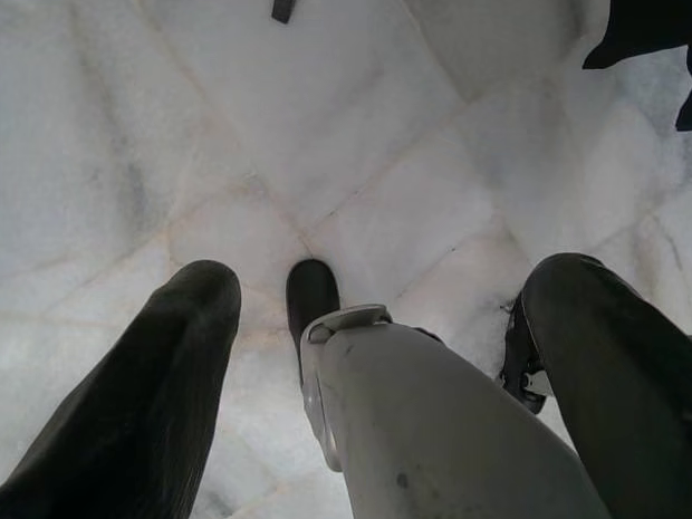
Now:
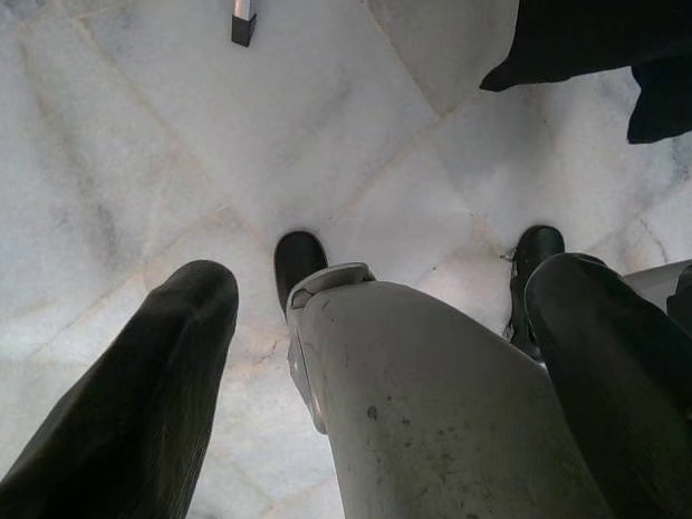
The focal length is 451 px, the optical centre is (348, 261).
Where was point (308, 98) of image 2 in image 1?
[341, 76]
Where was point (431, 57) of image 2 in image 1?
[459, 46]
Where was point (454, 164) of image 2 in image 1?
[477, 149]
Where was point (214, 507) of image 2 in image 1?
[218, 485]
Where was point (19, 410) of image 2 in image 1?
[28, 368]
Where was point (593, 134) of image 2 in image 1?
[609, 130]
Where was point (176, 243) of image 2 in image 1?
[203, 207]
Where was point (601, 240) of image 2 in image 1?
[614, 233]
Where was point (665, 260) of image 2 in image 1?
[676, 257]
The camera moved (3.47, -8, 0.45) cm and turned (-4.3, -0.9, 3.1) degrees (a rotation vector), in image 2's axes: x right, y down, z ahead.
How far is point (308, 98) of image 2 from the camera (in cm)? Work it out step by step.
Match in image 1: (341, 76)
Lens distortion: small
Corrected for the turn = (341, 76) rotated by (4.3, 0.9, -3.1) degrees = (337, 36)
Shift in y = 36 - 98 = -62 px
Pixels from centre = 36 - 261 = -225 px
Depth = (focal length * move down - pixels from centre * move ahead) / shift = (451 * (-8) - (-225) * 0.45) / (-62) = (-3608 - (-101.25)) / (-62) = -3506.75 / (-62) = 56.6 cm
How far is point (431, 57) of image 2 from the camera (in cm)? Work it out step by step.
Match in image 1: (459, 46)
Lens distortion: small
Corrected for the turn = (459, 46) rotated by (4.3, 0.9, -3.1) degrees = (458, -4)
Shift in y = -4 - 57 = -61 px
Pixels from centre = -4 - 261 = -265 px
Depth = (focal length * move down - pixels from centre * move ahead) / shift = (451 * (-8) - (-265) * 0.45) / (-61) = (-3608 - (-119.25)) / (-61) = -3488.75 / (-61) = 57.2 cm
